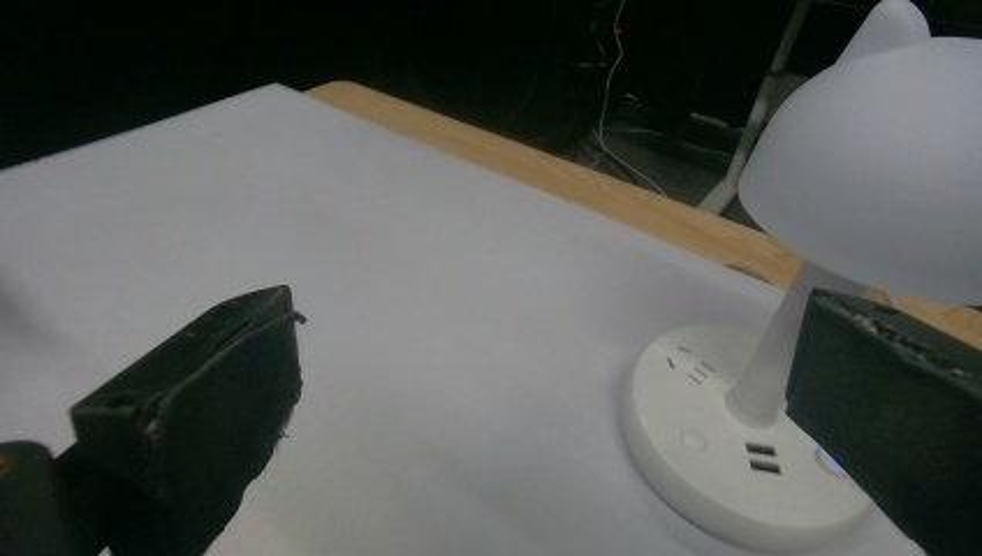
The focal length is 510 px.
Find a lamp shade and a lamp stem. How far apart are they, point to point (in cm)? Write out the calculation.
Lamp shade: pixel (860, 179), depth: about 14.2 cm
Lamp stem: pixel (756, 399), depth: about 23.2 cm
Gap across the image: about 8.6 cm
Depth gap = 23.2 - 14.2 = 9.0 cm
Straight-line distance = sqrt(gap across the image^2 + depth gap^2) = sqrt(8.6^2 + 9.0^2) = 12.4 cm
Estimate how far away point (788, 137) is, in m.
0.159
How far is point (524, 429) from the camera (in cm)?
26.6
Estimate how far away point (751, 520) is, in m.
0.208
